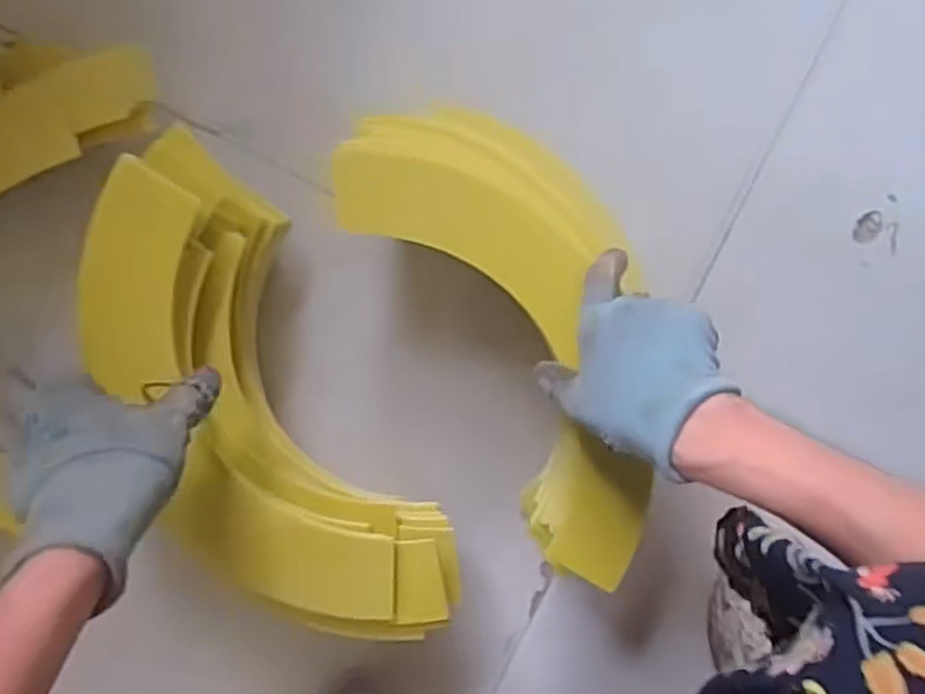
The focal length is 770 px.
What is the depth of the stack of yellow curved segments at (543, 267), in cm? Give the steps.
Opposite edges: (365, 119), (632, 562)
True size ≈ 36.4 cm
Apparent size = √((632 - 365)² + (562 - 119)²) = 517 px
Distance from the camera = focal length × true size / apparent size = 770 × 36.4 / 517 = 54.2 cm
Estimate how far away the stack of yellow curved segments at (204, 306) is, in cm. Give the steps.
Opposite edges: (120, 154), (387, 640)
True size ≈ 37.6 cm
Apparent size = √((387 - 120)² + (640 - 154)²) = 555 px
Distance from the camera = focal length × true size / apparent size = 770 × 37.6 / 555 = 52.2 cm
